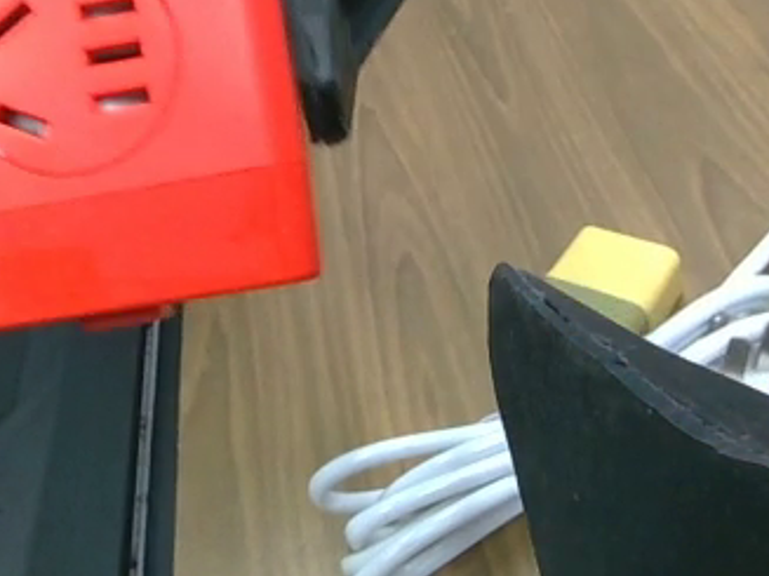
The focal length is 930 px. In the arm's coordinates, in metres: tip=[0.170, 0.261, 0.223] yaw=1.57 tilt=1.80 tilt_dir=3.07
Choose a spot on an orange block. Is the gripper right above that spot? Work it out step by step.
Orange block: pixel (95, 142)
Where the gripper would land: (216, 293)
Error right in the picture ≈ -0.006 m
Error up in the picture ≈ 0.000 m
Picture right, in the arm's axes = (cos(yaw), sin(yaw)) = (cos(1.57), sin(1.57)) = (0.001, 1.000)
Picture up, in the arm's axes = (-sin(yaw), cos(yaw)) = (-1.000, 0.001)
Move = error right × picture right + error up × picture up = -0.006 × (0.001, 1.000) + 0.000 × (-1.000, 0.001) = (0.000, -0.006) m
New position = tip + move = (0.170, 0.261) + (0.000, -0.006) = (0.170, 0.255) m
Length of the move = √(0.000² + (-0.006)²) = 0.006 m
Lined up (within 0.02 m)? 0.006 < 0.02, so yes
